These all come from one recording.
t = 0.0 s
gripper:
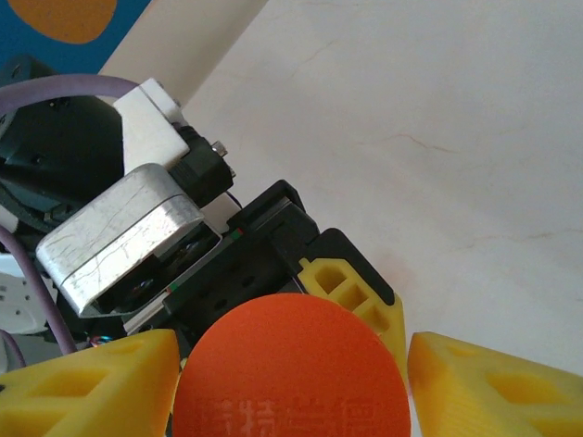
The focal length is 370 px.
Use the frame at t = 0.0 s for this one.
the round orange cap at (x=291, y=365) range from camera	7.4 cm
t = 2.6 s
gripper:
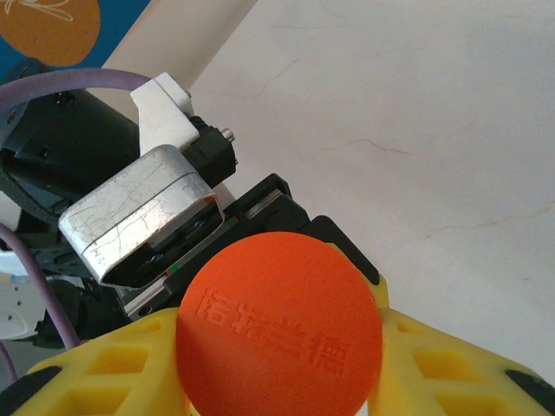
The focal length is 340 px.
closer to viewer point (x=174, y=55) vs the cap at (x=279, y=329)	The cap at (x=279, y=329)
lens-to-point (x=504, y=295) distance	32.3 cm
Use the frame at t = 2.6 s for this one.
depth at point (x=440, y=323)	34.1 cm
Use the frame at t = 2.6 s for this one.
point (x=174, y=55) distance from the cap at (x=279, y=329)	76.2 cm
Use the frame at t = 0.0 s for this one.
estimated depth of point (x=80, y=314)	9.7 cm
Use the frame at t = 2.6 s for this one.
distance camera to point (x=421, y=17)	47.8 cm
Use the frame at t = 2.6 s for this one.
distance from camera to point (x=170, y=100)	11.9 cm
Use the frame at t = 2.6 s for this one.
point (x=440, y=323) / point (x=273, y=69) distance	46.9 cm
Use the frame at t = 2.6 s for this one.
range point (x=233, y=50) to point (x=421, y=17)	35.1 cm
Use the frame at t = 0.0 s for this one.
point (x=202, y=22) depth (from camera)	69.0 cm
